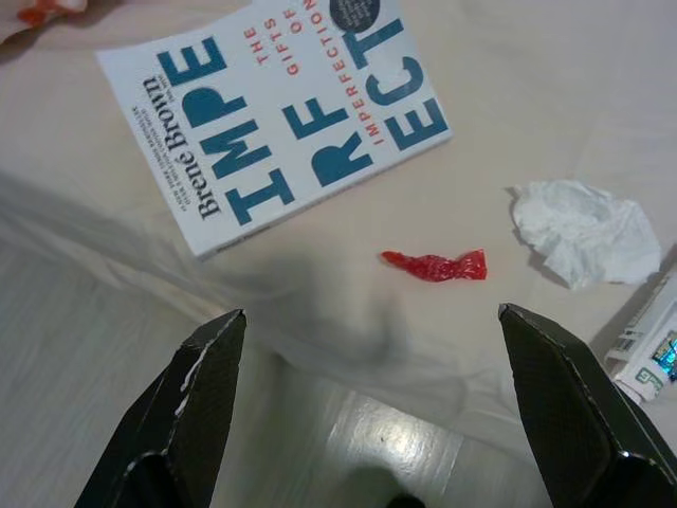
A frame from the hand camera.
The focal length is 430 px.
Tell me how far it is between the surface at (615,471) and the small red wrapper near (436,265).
The distance is about 201 mm.
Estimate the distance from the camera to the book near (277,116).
Roughly 281 mm.
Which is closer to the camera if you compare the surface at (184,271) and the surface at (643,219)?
That's the surface at (643,219).
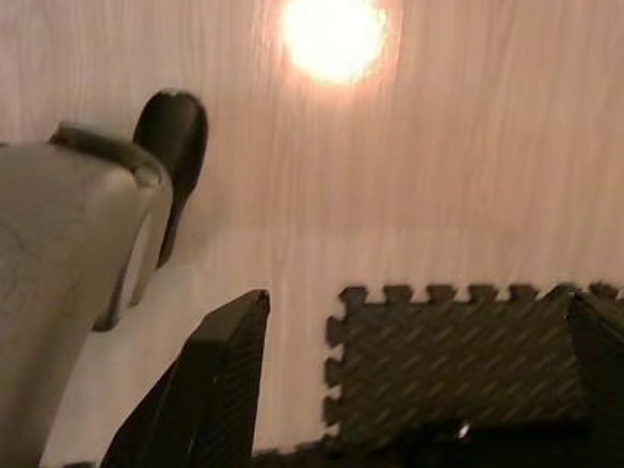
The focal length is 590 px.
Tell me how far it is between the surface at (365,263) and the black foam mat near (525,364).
The distance is about 230 mm.
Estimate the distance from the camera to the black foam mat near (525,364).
Roughly 677 mm.
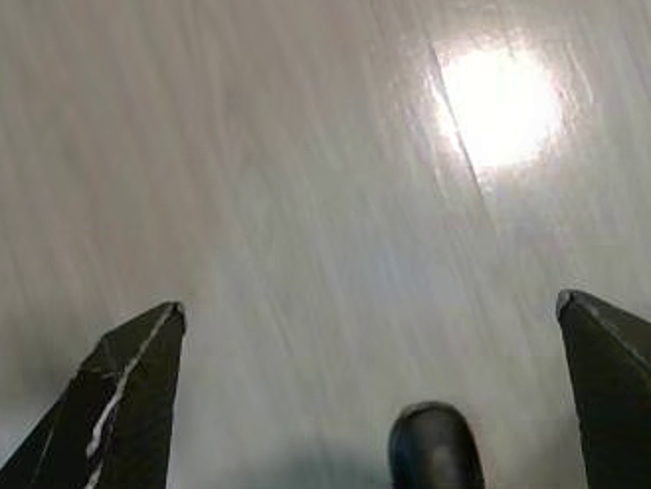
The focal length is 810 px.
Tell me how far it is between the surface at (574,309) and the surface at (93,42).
The distance is about 603 mm.
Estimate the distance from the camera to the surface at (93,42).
Roughly 648 mm.
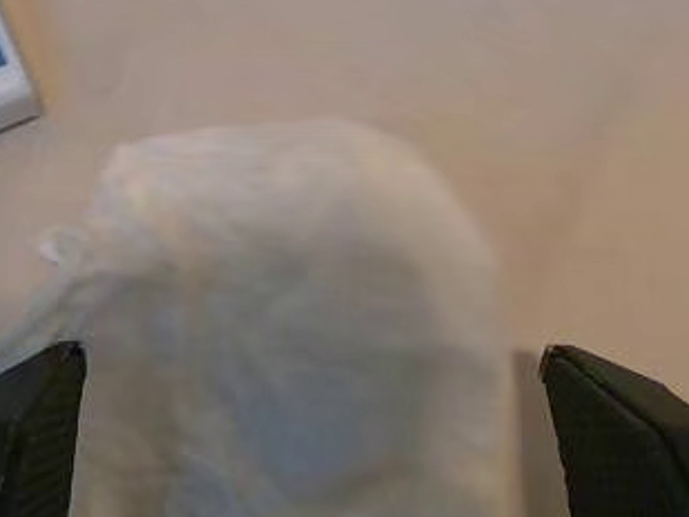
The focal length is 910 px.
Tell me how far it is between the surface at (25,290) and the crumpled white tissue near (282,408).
The distance is about 43 mm.
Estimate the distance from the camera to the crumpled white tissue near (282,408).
Roughly 99 mm.
